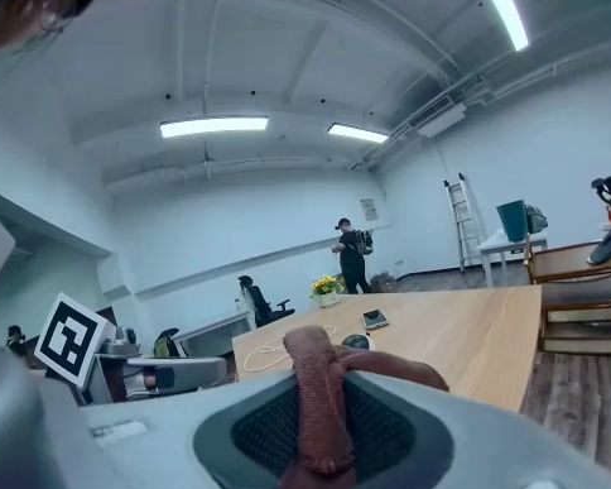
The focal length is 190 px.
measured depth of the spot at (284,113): 2.49 m
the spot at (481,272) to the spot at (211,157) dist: 4.92 m
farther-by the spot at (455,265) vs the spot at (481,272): 0.71 m
